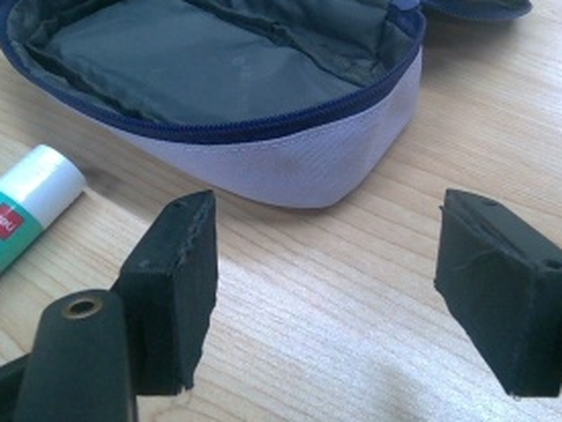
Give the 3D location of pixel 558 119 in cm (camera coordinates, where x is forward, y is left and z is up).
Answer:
(19.6, -12.6, 4.2)

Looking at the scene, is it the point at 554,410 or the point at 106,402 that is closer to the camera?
the point at 106,402

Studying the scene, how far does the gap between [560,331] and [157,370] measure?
0.215 ft

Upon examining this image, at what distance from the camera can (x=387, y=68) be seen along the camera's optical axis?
21.2 centimetres

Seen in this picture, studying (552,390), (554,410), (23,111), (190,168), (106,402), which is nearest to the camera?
(106,402)

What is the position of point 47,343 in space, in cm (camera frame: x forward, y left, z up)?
(6.1, 3.2, -1.8)

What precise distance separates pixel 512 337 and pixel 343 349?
0.08m

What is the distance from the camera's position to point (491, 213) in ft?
0.28

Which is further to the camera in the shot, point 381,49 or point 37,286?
point 381,49

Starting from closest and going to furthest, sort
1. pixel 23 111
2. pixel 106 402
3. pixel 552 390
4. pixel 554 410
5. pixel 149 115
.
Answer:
pixel 106 402 → pixel 552 390 → pixel 554 410 → pixel 149 115 → pixel 23 111

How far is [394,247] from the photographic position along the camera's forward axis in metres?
0.17

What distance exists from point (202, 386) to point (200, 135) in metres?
0.08

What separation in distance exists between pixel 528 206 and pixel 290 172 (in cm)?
9.5

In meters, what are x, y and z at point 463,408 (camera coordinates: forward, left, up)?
(0.130, -0.054, -0.058)

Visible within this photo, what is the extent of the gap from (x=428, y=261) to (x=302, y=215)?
0.05 meters

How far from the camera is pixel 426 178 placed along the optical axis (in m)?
0.18

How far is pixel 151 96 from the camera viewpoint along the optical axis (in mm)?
218

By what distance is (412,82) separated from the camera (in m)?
0.18

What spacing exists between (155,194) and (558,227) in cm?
16.1

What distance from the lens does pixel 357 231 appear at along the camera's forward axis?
171 mm

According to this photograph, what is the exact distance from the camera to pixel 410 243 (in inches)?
6.51

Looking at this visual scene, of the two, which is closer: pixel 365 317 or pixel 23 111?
pixel 365 317

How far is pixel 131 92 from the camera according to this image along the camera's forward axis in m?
0.22
